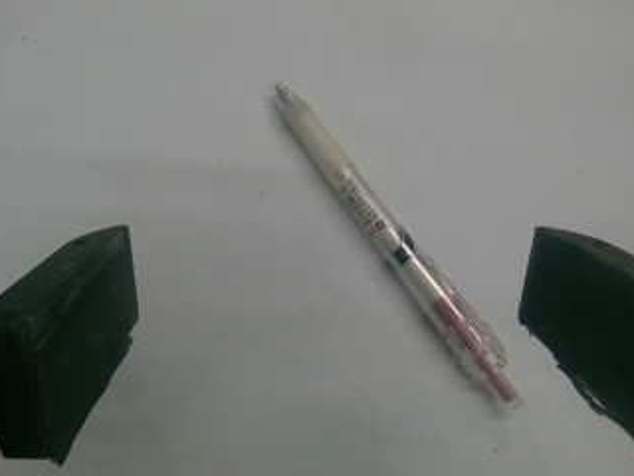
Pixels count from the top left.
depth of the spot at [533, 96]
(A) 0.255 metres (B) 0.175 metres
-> (A) 0.255 metres
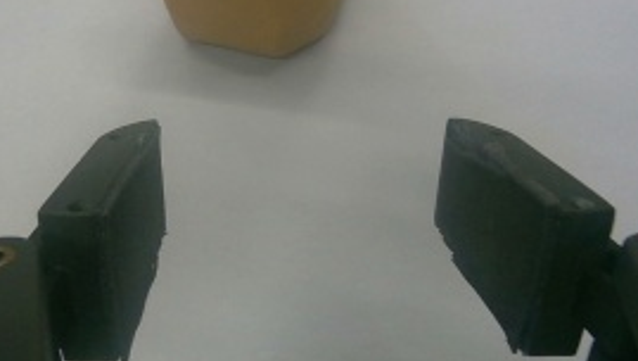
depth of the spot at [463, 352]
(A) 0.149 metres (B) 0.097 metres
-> (A) 0.149 metres
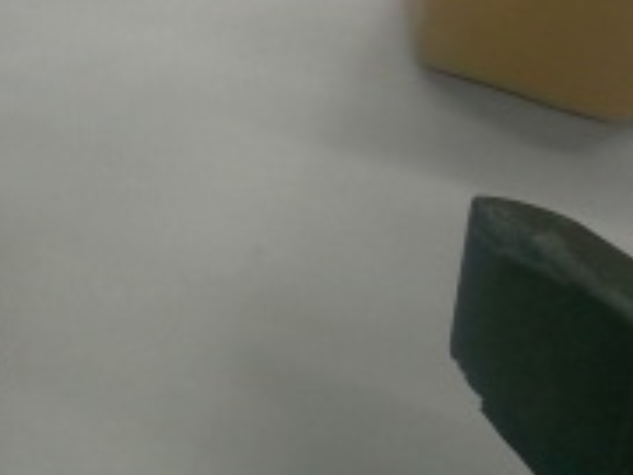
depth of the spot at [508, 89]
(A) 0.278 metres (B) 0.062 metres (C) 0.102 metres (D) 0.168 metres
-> (D) 0.168 metres
